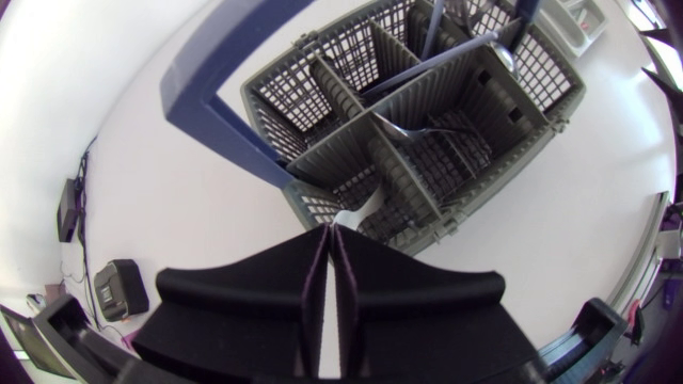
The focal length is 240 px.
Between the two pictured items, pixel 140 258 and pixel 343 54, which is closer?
pixel 343 54

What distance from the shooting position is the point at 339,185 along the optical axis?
0.229m

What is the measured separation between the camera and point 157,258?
297 millimetres

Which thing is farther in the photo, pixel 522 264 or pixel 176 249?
pixel 176 249

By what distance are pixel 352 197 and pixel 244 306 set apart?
0.201m

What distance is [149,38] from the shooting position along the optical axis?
1.258 feet

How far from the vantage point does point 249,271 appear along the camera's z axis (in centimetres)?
5.1

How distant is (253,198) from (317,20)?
262 mm

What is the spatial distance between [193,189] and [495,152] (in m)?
0.367

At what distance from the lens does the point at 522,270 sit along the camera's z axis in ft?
0.591

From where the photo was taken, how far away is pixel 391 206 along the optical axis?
0.219m

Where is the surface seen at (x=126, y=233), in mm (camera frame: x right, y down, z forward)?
(-394, 114, 331)

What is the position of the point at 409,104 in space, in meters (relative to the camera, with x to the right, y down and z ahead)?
(0.055, -0.050, 0.162)

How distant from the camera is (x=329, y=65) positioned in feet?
0.562

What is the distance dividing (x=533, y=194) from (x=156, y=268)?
20.68 inches

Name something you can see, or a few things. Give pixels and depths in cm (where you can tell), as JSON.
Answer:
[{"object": "basket", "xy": [319, 127], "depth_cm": 24.5}, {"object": "thin silver cutlery handle", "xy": [364, 210]}]

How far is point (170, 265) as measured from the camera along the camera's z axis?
28.7 centimetres

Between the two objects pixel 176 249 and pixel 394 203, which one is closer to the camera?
pixel 394 203
